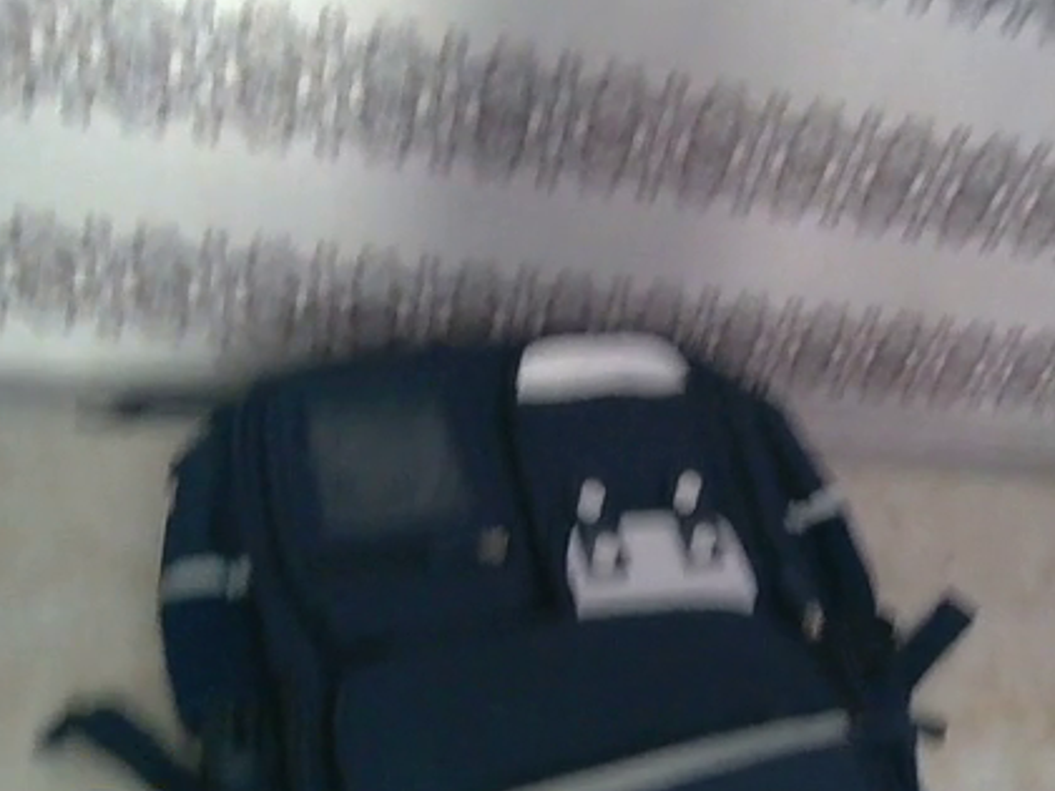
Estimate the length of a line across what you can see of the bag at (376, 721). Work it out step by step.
True size ≈ 41.6 cm
Opposite edges: (61, 721), (910, 721)
Size in the image = 910 − 61 = 849 px
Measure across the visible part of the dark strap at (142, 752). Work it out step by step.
True size ≈ 7.1 cm
Opposite edges: (60, 718), (200, 776)
Size in the image = √((200 − 60)² + (776 − 718)²) = 152 px
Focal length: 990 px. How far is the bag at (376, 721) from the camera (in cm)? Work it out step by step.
Depth = focal length × true size / size in the image = 990 × 41.6 / 849 = 48.5 cm
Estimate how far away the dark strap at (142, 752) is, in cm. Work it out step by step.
Depth = focal length × true size / size in the image = 990 × 7.1 / 152 = 46.2 cm
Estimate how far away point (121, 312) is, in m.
0.572
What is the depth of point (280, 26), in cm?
47.8
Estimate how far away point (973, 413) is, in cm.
77.0
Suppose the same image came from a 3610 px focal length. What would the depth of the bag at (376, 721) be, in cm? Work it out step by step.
Depth = focal length × true size / size in the image = 3610 × 41.6 / 849 = 176.9 cm
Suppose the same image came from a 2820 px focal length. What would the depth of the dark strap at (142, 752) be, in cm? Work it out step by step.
Depth = focal length × true size / size in the image = 2820 × 7.1 / 152 = 131.7 cm
